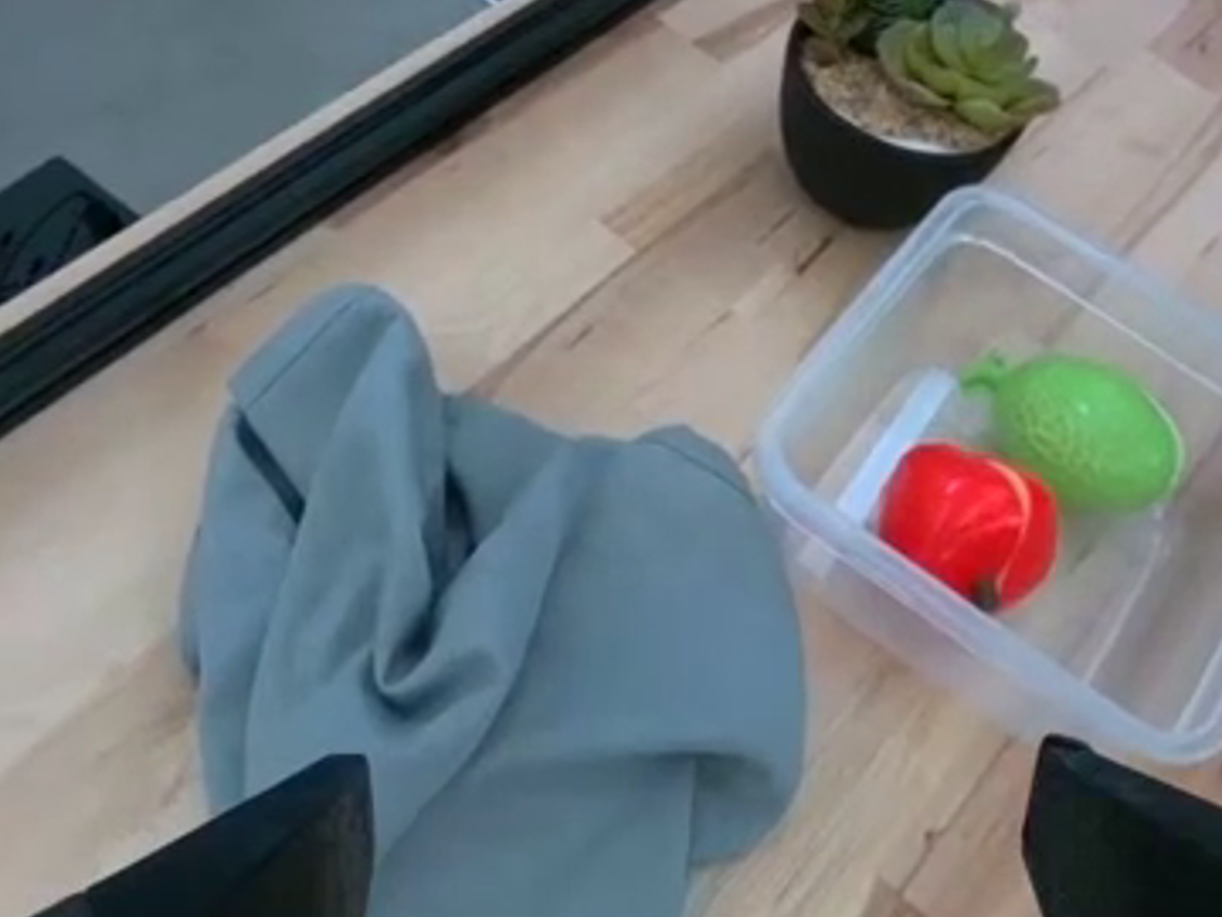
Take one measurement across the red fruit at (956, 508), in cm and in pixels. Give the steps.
True span ~ 6.1 cm
Opposite edges: (898, 470), (1048, 570)
Apparent span = sqrt((1048 - 898)**2 + (570 - 470)**2) = 180 px
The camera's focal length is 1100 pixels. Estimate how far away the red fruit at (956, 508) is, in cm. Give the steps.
Depth = focal length * true span / apparent span = 1100 * 6.1 / 180 = 37.3 cm
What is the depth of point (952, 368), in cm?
45.2
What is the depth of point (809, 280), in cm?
46.1
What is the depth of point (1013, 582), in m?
0.37
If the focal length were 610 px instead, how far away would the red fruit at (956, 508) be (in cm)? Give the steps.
Depth = focal length * true span / apparent span = 610 * 6.1 / 180 = 20.7 cm
